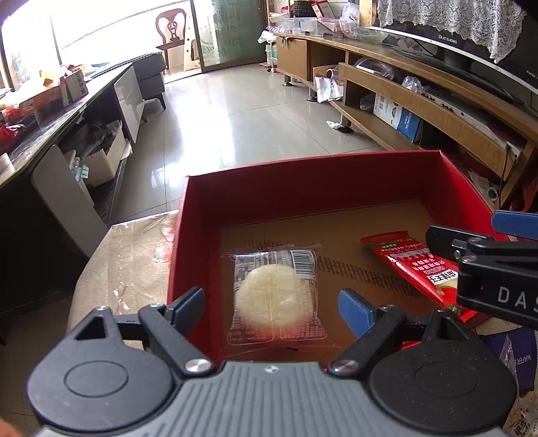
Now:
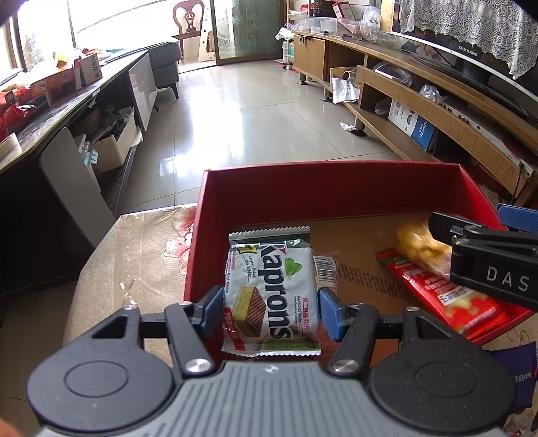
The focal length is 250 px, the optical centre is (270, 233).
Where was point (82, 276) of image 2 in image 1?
[78, 286]
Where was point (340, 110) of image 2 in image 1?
[326, 108]
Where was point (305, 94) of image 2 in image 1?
[291, 96]
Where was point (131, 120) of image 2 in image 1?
[120, 133]
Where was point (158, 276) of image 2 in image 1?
[149, 281]
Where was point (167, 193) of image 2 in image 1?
[159, 202]
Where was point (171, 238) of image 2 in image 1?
[160, 244]
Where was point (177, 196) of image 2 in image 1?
[170, 205]
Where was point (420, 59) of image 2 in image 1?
[401, 52]
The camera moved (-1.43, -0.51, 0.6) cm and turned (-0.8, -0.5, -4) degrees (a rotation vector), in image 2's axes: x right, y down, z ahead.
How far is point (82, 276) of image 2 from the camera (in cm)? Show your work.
Match in image 1: (78, 286)
Lens distortion: too large to triangulate
Depth by eye ≈ 22.3 cm
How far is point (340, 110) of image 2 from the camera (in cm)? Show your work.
Match in image 1: (326, 108)
Lens distortion: too large to triangulate
Depth by eye ≈ 113.3 cm
